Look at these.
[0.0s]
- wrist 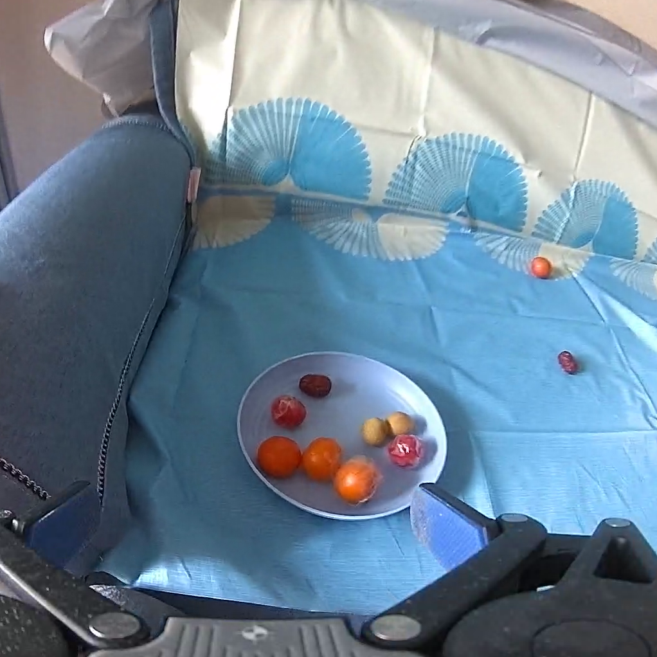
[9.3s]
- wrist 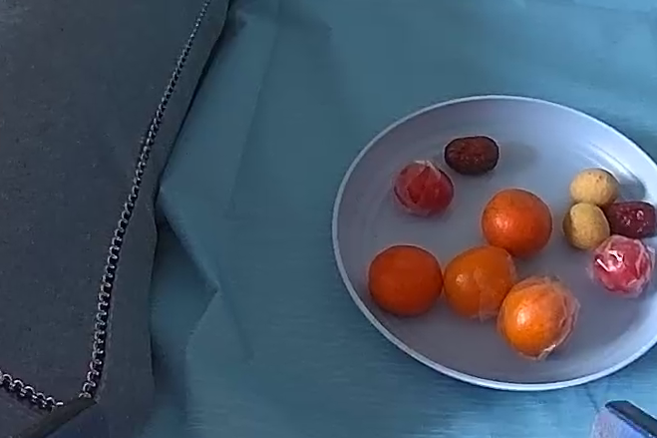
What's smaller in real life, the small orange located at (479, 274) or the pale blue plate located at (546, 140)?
small orange
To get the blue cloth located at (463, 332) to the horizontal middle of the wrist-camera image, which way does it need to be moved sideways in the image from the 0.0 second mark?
left
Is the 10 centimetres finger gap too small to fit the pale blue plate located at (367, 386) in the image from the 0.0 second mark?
Yes
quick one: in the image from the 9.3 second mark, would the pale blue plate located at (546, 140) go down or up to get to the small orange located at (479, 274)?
down
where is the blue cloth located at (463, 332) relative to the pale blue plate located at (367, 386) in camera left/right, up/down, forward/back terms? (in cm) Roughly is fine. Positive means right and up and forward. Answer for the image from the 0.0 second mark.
(+15, +7, +9)
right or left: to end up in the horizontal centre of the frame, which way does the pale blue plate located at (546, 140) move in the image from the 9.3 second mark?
left
